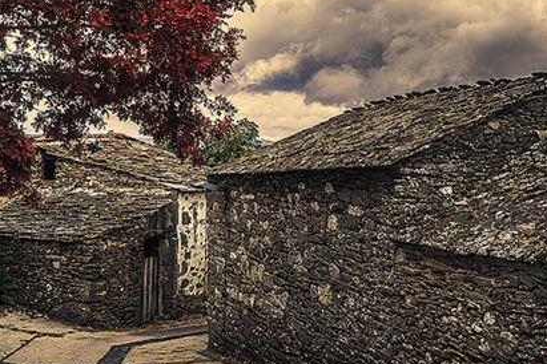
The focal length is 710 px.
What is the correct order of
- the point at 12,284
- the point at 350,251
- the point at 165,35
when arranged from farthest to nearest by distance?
the point at 12,284 → the point at 350,251 → the point at 165,35

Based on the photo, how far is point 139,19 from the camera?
7.52m

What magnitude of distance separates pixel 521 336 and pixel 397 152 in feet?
10.8

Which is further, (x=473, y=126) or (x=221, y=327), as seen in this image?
(x=221, y=327)

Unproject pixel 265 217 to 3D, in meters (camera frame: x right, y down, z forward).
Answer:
(-0.14, 0.65, 14.00)

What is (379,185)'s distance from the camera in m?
10.6

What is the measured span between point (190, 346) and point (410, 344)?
28.3 ft

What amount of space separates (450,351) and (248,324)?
612cm

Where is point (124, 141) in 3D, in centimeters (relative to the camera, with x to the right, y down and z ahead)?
(-556, -159, 2673)

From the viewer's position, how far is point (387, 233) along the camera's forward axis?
10404 millimetres

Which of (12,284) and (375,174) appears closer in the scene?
(375,174)

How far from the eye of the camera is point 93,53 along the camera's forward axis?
28.5 feet

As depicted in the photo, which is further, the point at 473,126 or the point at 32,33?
the point at 473,126

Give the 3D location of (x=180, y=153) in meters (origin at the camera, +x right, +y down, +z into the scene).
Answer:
(-1.20, -0.39, 9.22)

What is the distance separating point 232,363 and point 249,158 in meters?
4.33

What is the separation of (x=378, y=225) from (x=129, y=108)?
405 cm

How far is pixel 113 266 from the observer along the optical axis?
66.5 feet

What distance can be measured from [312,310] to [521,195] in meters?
4.48

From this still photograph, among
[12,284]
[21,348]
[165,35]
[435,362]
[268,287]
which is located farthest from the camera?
[12,284]

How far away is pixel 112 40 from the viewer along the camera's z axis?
8.37 meters

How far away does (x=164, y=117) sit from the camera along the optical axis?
8.99 m

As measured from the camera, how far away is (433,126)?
1103 centimetres

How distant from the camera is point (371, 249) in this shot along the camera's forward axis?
10.8 metres
